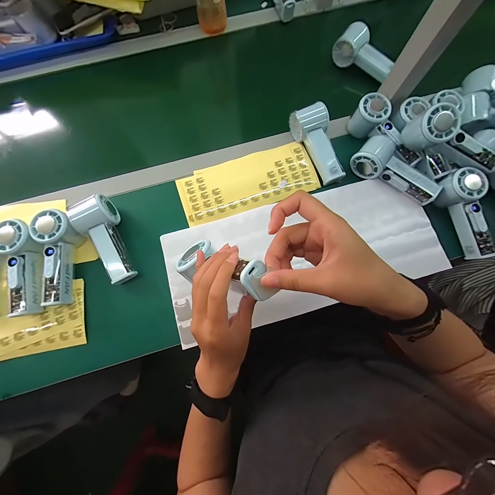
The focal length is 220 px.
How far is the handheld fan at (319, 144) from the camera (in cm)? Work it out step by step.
Edges: (303, 108), (334, 182)
Physical span ~ 15.5 cm
Span in pixels = sqrt((334 - 303)**2 + (182 - 108)**2) = 80 px
Depth = focal length * physical span / span in pixels = 220 * 15.5 / 80 = 42.6 cm
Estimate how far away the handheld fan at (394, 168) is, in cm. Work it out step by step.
Edges: (367, 139), (432, 201)
Physical span ~ 16.2 cm
Span in pixels = sqrt((432 - 367)**2 + (201 - 139)**2) = 90 px
Depth = focal length * physical span / span in pixels = 220 * 16.2 / 90 = 39.6 cm
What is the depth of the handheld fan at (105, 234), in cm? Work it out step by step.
Edges: (85, 198), (126, 281)
Physical span ~ 16.2 cm
Span in pixels = sqrt((126 - 85)**2 + (281 - 198)**2) = 93 px
Depth = focal length * physical span / span in pixels = 220 * 16.2 / 93 = 38.3 cm
